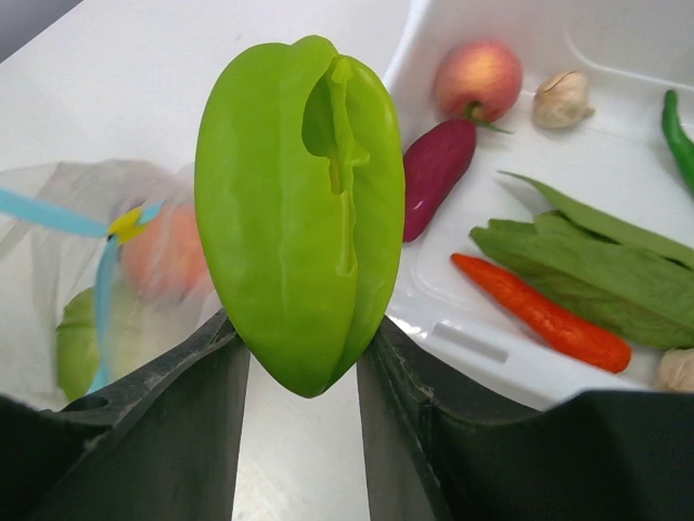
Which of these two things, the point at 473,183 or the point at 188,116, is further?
the point at 188,116

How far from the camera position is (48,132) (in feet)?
1.577

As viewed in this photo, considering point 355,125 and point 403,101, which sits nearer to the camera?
point 355,125

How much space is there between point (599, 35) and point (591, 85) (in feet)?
0.163

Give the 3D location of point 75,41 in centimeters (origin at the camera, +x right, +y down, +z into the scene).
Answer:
(-31.9, -25.7, 52.0)

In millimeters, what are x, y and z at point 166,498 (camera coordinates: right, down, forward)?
(-25, 33, 63)

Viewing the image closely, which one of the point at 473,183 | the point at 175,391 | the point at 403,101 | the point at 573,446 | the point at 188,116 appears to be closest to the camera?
the point at 573,446

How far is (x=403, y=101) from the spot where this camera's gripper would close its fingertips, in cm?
24.1

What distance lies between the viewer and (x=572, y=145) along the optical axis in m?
0.435

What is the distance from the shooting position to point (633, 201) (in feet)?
1.365

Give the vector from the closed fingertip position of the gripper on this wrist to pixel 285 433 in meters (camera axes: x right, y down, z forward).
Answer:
(-0.035, 0.120, 0.222)

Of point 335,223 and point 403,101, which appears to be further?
point 403,101

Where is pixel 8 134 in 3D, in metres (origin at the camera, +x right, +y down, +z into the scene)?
(-0.375, -0.140, 0.485)

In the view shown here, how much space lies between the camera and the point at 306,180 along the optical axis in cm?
8.7

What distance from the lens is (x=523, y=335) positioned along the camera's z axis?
38.3 cm

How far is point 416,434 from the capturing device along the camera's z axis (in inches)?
2.70

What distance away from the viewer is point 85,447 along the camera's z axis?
0.142 ft

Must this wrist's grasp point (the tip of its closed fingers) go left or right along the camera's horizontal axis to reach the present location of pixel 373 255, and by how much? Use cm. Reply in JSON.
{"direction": "right", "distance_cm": 2.0}

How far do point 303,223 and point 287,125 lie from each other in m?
0.019

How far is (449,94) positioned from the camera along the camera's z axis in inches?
16.07

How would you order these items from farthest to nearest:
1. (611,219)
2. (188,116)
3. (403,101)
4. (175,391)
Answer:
(188,116)
(611,219)
(403,101)
(175,391)

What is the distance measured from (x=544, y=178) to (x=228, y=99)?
393 millimetres

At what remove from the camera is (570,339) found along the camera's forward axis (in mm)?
357

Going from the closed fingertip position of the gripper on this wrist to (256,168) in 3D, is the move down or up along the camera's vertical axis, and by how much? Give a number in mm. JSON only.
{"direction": "up", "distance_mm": 35}

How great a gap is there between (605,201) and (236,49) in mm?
393

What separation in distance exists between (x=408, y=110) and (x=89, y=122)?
34.6 cm

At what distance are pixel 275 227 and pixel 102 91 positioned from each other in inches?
20.14
